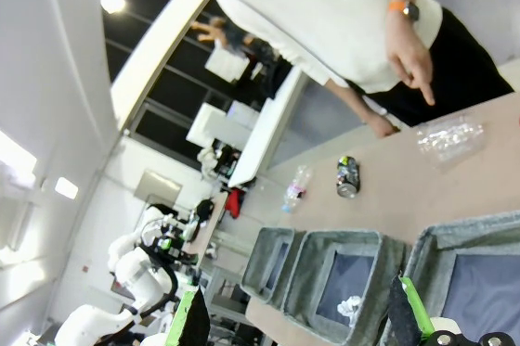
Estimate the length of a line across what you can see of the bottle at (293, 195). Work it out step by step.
Real size ≈ 17.4 cm
Edges: (285, 211), (308, 167)
Apparent size = √((308 - 285)² + (211 - 167)²) = 50 px
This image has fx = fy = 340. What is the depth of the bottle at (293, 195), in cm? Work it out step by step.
Depth = focal length × real size / apparent size = 340 × 17.4 / 50 = 118.3 cm
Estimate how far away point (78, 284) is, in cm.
503.8
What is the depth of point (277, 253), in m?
1.14
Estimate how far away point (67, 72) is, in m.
2.69
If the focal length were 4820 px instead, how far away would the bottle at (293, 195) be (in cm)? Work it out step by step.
Depth = focal length × real size / apparent size = 4820 × 17.4 / 50 = 1677.4 cm
